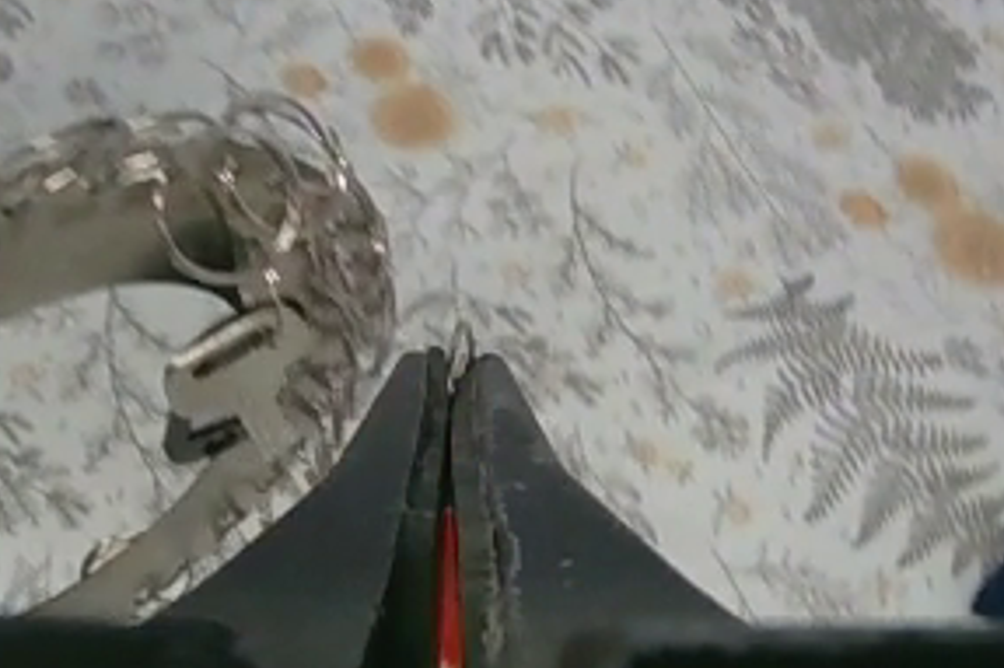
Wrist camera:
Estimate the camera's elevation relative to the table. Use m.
0.465
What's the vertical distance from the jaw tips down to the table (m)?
0.338
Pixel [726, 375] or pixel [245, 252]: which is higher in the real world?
pixel [245, 252]
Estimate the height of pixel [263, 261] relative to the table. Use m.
0.307
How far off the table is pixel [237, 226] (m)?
0.311
